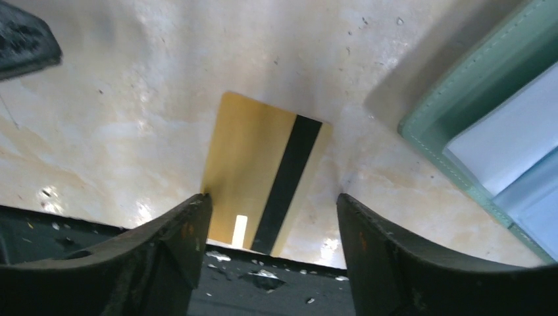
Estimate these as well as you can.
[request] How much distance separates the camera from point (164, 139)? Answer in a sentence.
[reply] From the lens, point (164, 139) is about 13.9 centimetres away.
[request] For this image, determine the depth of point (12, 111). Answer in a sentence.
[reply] The depth at point (12, 111) is 13.6 centimetres.
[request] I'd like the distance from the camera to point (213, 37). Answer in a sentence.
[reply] The camera sees point (213, 37) at a depth of 11.9 centimetres.
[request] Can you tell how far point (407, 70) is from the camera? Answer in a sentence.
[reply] The distance between the lens and point (407, 70) is 12.2 centimetres.
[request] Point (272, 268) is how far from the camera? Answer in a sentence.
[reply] The camera is separated from point (272, 268) by 17.0 centimetres.
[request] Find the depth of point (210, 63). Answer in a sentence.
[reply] The distance between the lens and point (210, 63) is 12.4 centimetres.
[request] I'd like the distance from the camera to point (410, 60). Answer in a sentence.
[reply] As far as I can tell, point (410, 60) is 12.1 centimetres from the camera.
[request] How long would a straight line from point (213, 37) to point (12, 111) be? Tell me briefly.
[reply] Straight-line distance, point (213, 37) to point (12, 111): 10.7 centimetres.
